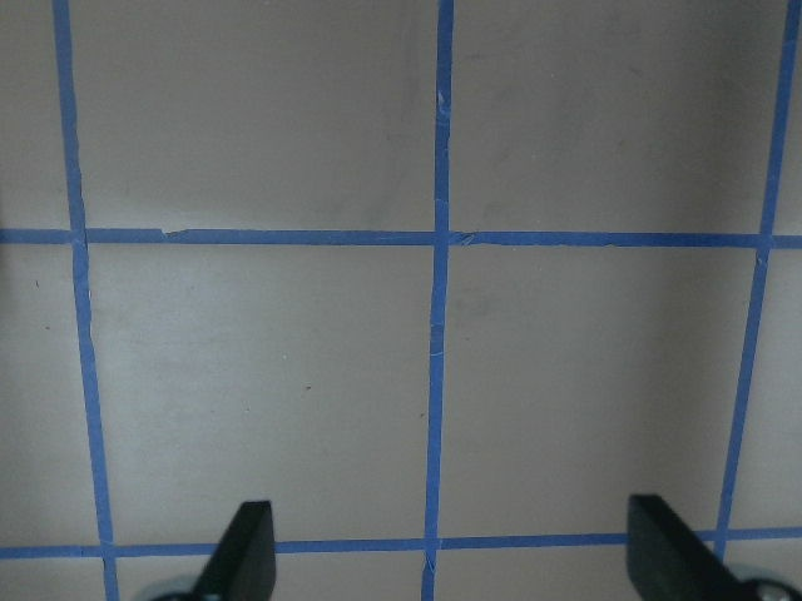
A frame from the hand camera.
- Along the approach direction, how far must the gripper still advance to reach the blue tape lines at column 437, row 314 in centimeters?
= 26.8
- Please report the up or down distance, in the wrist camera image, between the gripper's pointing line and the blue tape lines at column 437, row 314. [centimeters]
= up 1.8
